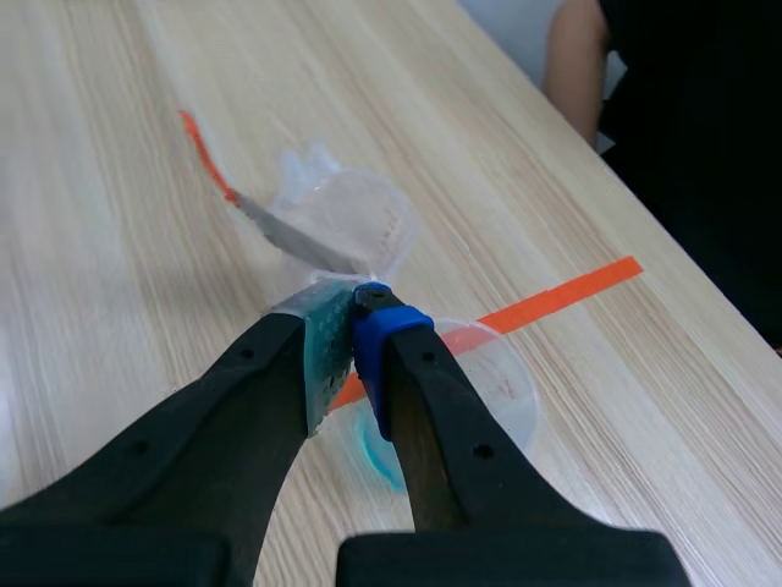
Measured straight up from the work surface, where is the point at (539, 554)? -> Its height is 28.1cm.
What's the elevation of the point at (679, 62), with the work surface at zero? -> Its height is 7.1cm.
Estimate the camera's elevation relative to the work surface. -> It's 33.0cm up.
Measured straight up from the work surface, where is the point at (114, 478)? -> It's 26.2cm up.
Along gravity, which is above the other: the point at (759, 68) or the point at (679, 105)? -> The point at (759, 68) is higher.
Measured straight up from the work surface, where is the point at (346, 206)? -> It's 5.6cm up.
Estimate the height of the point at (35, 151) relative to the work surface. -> It's 0.0cm up.
